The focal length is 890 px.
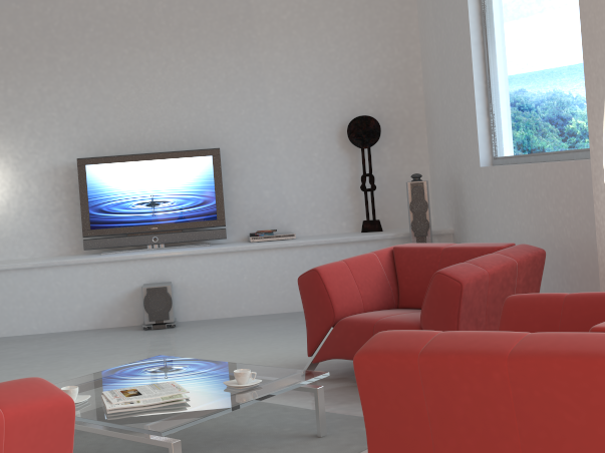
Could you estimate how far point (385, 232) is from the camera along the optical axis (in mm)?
8534

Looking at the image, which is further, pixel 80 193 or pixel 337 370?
pixel 80 193

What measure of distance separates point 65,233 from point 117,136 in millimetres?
1063

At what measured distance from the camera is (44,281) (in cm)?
790

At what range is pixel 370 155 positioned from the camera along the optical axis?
8.64 meters

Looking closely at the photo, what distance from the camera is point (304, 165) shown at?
878cm

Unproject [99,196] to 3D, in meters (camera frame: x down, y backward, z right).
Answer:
(-0.28, -8.29, -1.91)

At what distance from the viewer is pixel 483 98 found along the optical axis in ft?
24.5

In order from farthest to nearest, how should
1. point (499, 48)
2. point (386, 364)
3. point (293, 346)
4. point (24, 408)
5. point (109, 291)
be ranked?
point (109, 291) > point (499, 48) > point (293, 346) > point (386, 364) > point (24, 408)

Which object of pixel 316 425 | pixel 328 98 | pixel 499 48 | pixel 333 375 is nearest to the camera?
pixel 316 425

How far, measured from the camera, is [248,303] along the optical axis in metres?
8.17

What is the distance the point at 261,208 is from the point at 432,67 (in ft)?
7.00

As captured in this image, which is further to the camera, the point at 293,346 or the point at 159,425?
the point at 293,346

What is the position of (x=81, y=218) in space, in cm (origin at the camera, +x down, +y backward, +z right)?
(-7, -827, -208)

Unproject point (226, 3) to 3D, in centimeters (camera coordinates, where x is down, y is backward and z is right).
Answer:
(-219, -861, -75)

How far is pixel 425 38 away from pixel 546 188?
2.96m

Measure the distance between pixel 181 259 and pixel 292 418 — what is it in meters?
3.72

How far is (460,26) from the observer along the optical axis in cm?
765

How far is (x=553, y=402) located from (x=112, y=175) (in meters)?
6.34

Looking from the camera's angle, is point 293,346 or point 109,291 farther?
point 109,291

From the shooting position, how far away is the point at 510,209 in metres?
6.90

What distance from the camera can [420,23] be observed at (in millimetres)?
8794

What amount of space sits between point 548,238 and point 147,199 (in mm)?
3794
